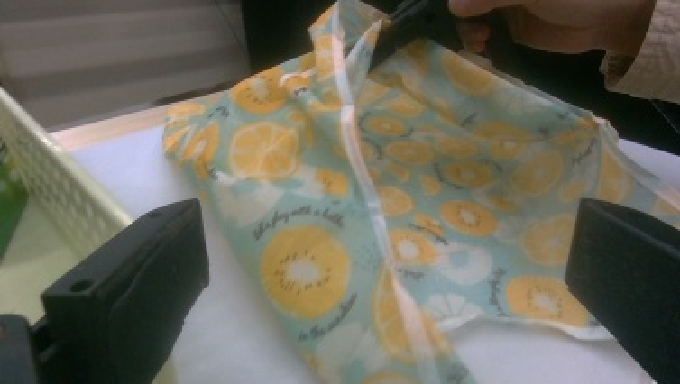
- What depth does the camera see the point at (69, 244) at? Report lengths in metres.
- Somewhere near 0.26m.
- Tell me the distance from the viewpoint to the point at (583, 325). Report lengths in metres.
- Close to 0.24m.
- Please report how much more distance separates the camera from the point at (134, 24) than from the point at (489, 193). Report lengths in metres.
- 1.05m.
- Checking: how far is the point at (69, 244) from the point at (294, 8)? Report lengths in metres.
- The distance is about 1.41m.
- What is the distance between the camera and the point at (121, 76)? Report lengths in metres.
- It's 1.42m away.
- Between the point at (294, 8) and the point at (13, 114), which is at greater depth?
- The point at (294, 8) is further.
